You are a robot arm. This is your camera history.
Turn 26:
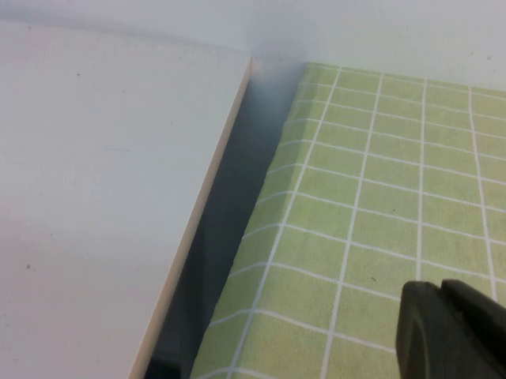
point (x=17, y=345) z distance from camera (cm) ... 28.3
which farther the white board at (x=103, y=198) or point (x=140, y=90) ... point (x=140, y=90)
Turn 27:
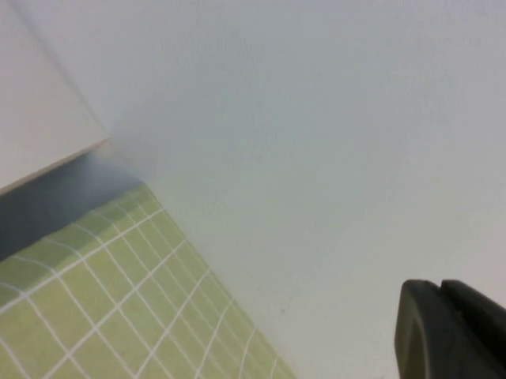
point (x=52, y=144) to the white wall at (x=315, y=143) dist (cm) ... 28.7
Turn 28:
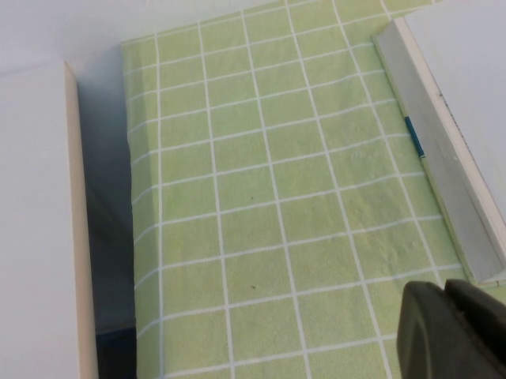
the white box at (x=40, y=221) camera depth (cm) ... 43.9
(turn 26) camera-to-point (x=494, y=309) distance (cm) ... 9.4
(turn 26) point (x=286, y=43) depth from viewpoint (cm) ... 58.3
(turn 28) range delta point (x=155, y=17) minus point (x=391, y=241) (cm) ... 16.6
